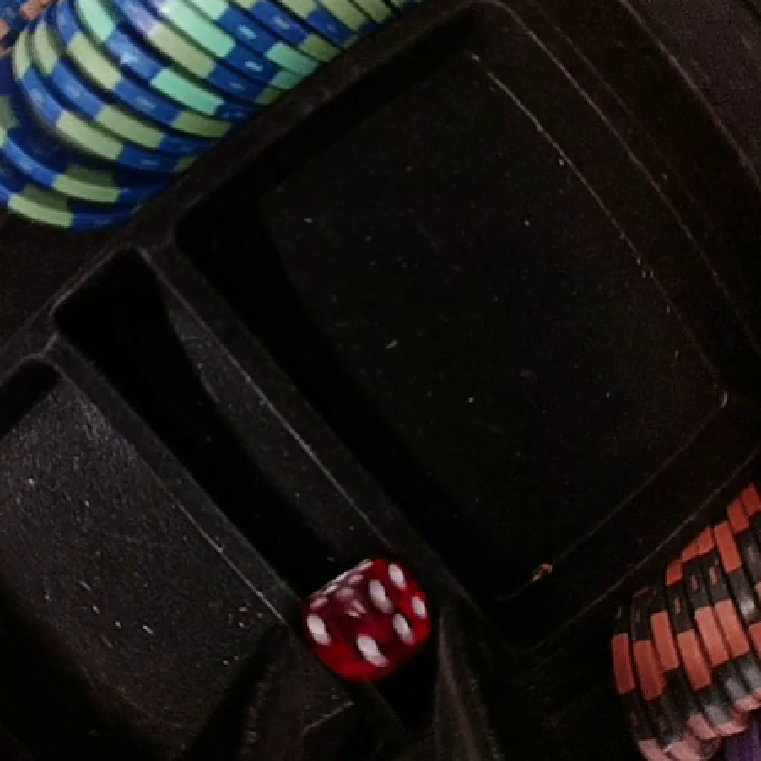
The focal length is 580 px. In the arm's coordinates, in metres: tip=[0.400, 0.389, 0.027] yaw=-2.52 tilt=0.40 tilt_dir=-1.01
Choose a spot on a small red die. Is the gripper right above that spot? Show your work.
Small red die: pixel (367, 621)
Spot straight below the gripper: (367, 647)
Error right in the picture ≈ 0.000 m
Error up in the picture ≈ 0.009 m
Picture right, in the arm's axes = (cos(yaw), sin(yaw)) = (cos(-2.52), sin(-2.52)) = (-0.813, -0.582)
Picture up, in the arm's axes = (-sin(yaw), cos(yaw)) = (0.582, -0.813)
Move = error right * picture right + error up * picture up = 0.000 * (-0.813, -0.582) + 0.009 * (0.582, -0.813) = (0.005, -0.007) m
Goal = tip + move = (0.400, 0.389) + (0.005, -0.007) = (0.405, 0.382) m
Distance to move = sqrt(0.005^2 + (-0.007)^2) = 0.009 m
Lined up (within 0.02 m)? 0.009 < 0.02, so yes
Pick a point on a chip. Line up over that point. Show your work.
Chip: pixel (29, 149)
Spot straight below the gripper: (367, 647)
Error right in the picture ≈ -0.048 m
Error up in the picture ≈ 0.085 m
Picture right, in the arm's axes = (cos(yaw), sin(yaw)) = (cos(-2.52), sin(-2.52)) = (-0.813, -0.582)
Picture up, in the arm's axes = (-sin(yaw), cos(yaw)) = (0.582, -0.813)
Move = error right * picture right + error up * picture up = -0.048 * (-0.813, -0.582) + 0.085 * (0.582, -0.813) = (0.088, -0.041) m
Goal = tip + move = (0.400, 0.389) + (0.088, -0.041) = (0.488, 0.348) m
Distance to move = sqrt(0.088^2 + (-0.041)^2) = 0.097 m
Lined up before moving (within 0.02 m)? 0.097 >= 0.02, so no
